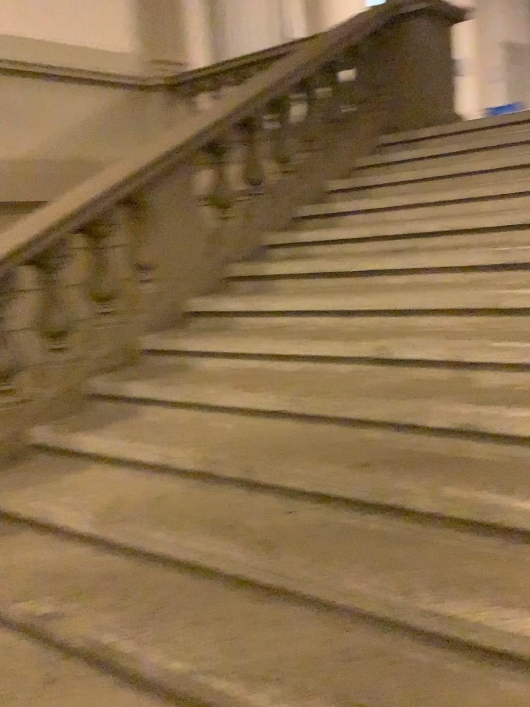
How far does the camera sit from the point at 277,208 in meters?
4.72

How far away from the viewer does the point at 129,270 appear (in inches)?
159

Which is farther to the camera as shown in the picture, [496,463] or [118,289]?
[118,289]

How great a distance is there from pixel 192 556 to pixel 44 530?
2.35 feet

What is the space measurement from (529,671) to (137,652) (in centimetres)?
97

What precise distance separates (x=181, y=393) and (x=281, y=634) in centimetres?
142

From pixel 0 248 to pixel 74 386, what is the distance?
0.71 m

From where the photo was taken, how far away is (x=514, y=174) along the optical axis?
12.9 feet

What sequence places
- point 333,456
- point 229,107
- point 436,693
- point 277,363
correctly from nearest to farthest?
1. point 436,693
2. point 333,456
3. point 277,363
4. point 229,107

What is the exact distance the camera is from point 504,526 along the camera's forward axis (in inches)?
82.7

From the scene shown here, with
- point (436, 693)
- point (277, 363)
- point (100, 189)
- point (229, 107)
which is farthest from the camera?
point (229, 107)

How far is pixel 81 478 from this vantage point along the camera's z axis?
2.99 meters

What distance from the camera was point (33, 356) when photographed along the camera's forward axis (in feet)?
12.0

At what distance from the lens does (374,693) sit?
1.79 meters

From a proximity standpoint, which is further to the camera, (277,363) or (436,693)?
(277,363)

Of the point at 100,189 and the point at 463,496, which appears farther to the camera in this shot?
the point at 100,189

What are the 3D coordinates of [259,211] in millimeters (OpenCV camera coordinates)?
(-35, -858, 4733)

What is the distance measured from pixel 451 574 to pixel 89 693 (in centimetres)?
101

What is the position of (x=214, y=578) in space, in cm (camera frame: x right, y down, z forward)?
(-15, 65, 231)

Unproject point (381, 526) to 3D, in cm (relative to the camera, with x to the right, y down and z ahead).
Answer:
(33, 50, 227)

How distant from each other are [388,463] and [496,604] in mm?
695

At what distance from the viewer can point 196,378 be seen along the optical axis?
339 cm

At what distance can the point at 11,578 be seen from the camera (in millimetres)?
2600
